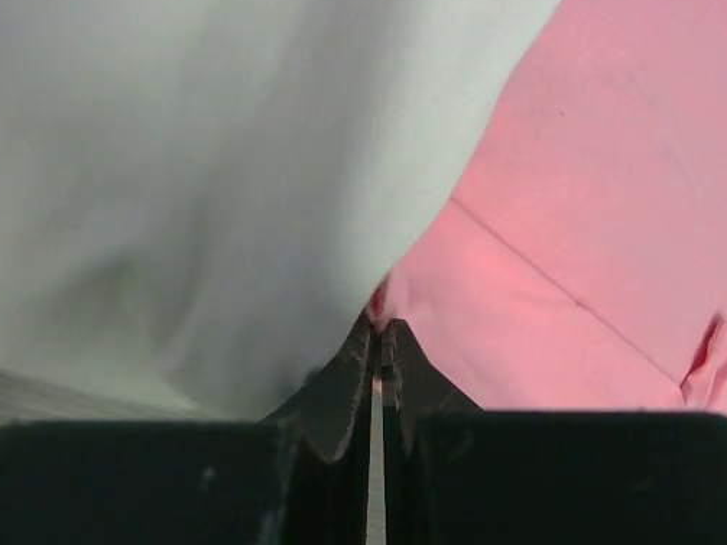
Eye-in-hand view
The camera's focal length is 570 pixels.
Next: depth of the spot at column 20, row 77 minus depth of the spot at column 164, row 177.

Approx. -0.025 meters.

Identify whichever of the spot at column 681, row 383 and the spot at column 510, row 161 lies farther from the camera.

The spot at column 681, row 383.

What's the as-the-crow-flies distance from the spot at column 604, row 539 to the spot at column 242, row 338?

Approx. 0.162 meters.

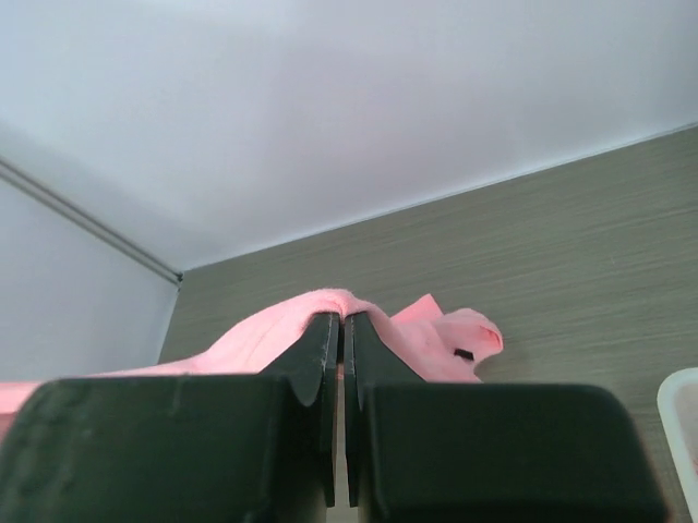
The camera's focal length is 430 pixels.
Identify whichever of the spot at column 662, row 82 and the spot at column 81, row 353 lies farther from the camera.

The spot at column 81, row 353.

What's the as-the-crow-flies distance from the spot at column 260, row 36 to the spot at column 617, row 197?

Approx. 0.582 meters.

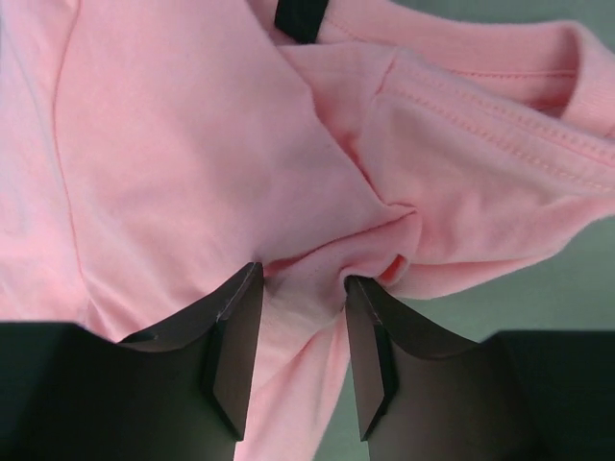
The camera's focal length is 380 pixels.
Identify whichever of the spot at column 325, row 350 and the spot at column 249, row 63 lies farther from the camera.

The spot at column 325, row 350.

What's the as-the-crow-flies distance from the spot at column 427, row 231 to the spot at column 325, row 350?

Approx. 0.069 meters.

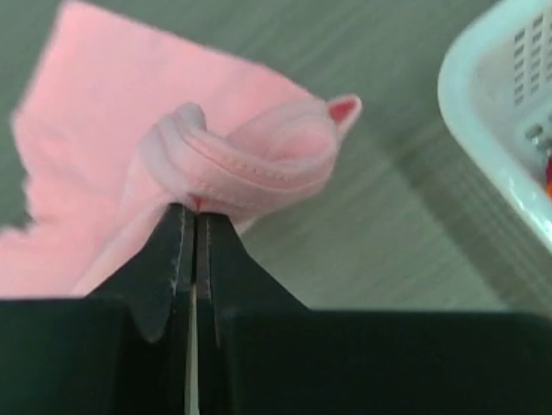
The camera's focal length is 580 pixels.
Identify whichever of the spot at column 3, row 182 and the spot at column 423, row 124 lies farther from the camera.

The spot at column 3, row 182.

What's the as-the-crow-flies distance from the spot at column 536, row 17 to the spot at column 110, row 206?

Approx. 0.285 meters.

